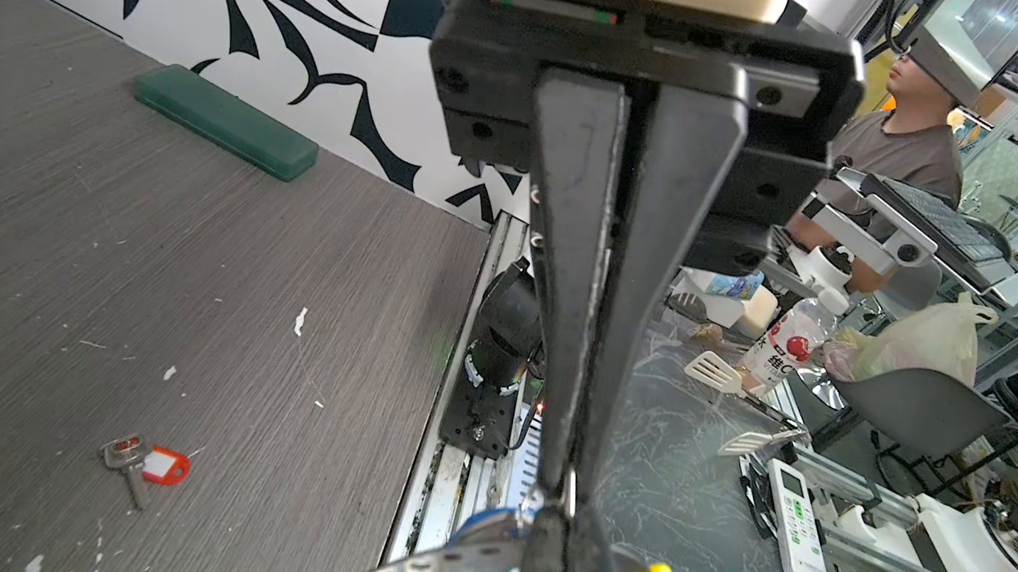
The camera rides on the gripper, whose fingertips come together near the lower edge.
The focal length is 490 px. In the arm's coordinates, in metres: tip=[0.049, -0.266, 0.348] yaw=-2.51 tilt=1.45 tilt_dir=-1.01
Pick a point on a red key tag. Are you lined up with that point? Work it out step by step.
Red key tag: pixel (164, 467)
Spot straight below the gripper: below the picture
Offset right in the picture ≈ -0.148 m
Offset up in the picture ≈ 0.165 m
Picture right, in the arm's axes = (cos(yaw), sin(yaw)) = (cos(-2.51), sin(-2.51)) = (-0.807, -0.590)
Picture up, in the arm's axes = (-sin(yaw), cos(yaw)) = (0.590, -0.807)
Move = offset right * picture right + offset up * picture up = -0.148 * (-0.807, -0.590) + 0.165 * (0.590, -0.807) = (0.217, -0.046) m
Goal = tip + move = (0.049, -0.266) + (0.217, -0.046) = (0.266, -0.312) m
Length of the move = sqrt(0.217^2 + (-0.046)^2) = 0.222 m
Lined up (within 0.02 m)? 0.222 >= 0.02, so no
